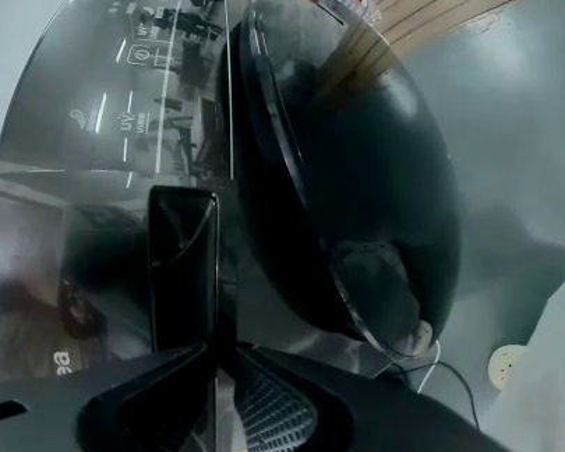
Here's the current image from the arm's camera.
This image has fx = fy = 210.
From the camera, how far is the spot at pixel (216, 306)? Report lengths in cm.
9.7 cm
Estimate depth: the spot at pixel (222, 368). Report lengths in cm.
9.4 cm
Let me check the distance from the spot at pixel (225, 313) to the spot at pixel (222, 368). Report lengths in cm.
3.2 cm
